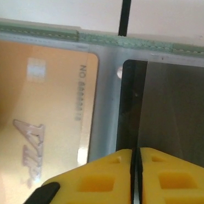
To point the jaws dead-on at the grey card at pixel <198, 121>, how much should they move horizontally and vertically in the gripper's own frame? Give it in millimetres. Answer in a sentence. The end effector points straight at the grey card at pixel <198, 121> after shifting 28 millimeters right and 12 millimeters up.
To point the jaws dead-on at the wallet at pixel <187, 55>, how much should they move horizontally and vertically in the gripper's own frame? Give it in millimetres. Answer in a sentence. The end effector points straight at the wallet at pixel <187, 55> after shifting 22 millimeters right and 39 millimeters up.
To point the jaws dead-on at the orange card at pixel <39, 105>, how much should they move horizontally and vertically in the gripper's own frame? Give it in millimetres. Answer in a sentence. The end effector points straight at the orange card at pixel <39, 105> after shifting 47 millimeters left and 14 millimeters up.
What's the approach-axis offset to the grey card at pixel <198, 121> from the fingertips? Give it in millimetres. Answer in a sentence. In the pointing direction, the distance still to close between the jaws and the grey card at pixel <198, 121> is 10 millimeters.
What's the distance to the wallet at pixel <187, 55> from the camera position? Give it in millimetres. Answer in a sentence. The wallet at pixel <187, 55> sits 95 millimeters from the camera.
